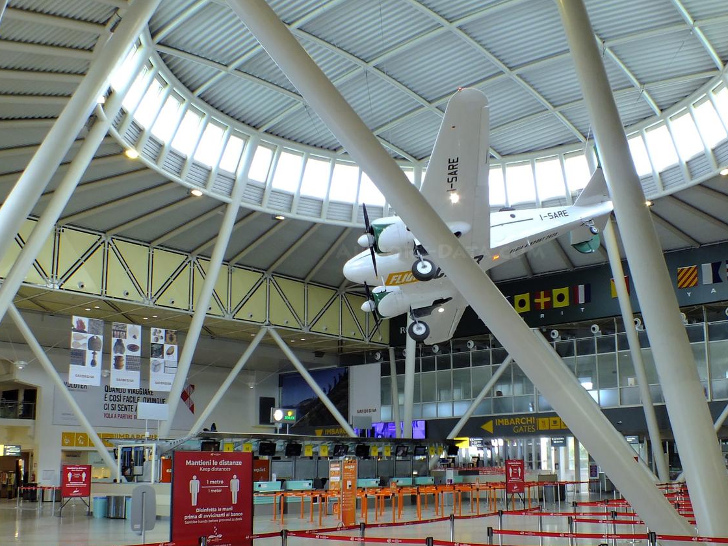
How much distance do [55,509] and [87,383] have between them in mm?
7508

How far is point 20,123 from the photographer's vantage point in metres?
26.6

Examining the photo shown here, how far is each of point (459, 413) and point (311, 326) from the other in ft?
33.9

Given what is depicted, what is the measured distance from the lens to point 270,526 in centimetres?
2455

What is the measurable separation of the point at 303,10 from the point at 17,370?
91.0 ft

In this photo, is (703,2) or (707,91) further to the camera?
(707,91)

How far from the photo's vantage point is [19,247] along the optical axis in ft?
115

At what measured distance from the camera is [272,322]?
150ft

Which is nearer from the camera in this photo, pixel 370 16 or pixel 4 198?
pixel 370 16

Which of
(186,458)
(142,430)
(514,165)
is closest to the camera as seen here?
(186,458)

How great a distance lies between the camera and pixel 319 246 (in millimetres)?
43917

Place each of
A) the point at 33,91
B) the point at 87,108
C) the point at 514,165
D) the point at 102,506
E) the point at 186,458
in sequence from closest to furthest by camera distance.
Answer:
the point at 186,458, the point at 87,108, the point at 33,91, the point at 102,506, the point at 514,165

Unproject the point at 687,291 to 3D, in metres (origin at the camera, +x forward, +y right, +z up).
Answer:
(40.24, 16.37, -0.94)

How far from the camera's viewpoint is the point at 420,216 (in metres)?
10.9

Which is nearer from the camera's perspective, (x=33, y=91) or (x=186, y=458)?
(x=186, y=458)

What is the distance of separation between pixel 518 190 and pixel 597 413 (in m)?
28.1

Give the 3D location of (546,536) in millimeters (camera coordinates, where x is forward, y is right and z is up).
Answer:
(19650, 4433, -6363)

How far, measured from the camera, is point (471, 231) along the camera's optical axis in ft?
66.9

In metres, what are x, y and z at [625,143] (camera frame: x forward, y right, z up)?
(12.09, 3.97, 1.97)

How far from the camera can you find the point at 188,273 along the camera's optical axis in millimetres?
41852

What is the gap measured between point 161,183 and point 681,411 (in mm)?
27928

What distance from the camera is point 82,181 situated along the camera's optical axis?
3302cm

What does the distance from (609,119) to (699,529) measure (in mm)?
5966
